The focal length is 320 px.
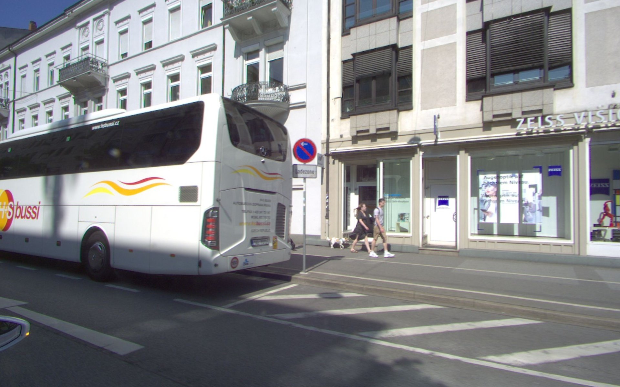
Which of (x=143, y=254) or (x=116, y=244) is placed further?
(x=116, y=244)

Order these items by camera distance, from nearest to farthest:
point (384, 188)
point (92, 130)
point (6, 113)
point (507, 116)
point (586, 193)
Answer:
1. point (92, 130)
2. point (586, 193)
3. point (507, 116)
4. point (384, 188)
5. point (6, 113)

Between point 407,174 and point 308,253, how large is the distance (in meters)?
4.97

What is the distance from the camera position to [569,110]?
914 centimetres

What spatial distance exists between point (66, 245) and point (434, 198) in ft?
36.9

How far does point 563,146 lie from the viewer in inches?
362

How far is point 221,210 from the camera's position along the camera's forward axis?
530 cm

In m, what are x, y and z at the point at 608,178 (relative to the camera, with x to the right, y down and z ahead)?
(9.03, -0.61, 9.60)

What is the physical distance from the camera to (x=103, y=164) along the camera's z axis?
6554 mm

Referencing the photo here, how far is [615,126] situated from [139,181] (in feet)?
38.6

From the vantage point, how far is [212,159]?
17.1 feet

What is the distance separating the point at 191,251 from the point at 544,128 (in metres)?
9.92

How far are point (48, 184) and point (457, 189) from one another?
40.4 feet

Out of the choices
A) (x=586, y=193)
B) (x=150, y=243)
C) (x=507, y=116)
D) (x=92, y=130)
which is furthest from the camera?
(x=507, y=116)

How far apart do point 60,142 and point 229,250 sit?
220 inches

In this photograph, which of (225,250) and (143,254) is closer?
(225,250)

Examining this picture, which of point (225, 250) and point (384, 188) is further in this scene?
point (384, 188)

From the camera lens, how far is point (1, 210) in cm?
882

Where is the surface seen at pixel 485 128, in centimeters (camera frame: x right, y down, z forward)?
(558, -216, 1007)

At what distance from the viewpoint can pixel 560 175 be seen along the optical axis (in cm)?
924

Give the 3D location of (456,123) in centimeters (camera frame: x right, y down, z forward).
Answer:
(486, -243, 1054)

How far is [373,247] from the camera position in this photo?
1011cm

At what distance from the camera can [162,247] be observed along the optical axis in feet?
18.3
